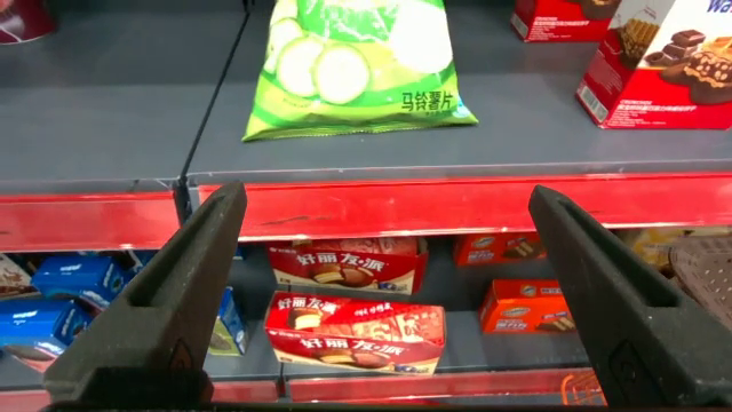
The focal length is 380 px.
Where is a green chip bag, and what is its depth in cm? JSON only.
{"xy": [355, 63], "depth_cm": 25.4}
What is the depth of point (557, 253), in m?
0.106
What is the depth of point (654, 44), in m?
0.239
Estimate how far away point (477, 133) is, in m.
0.288
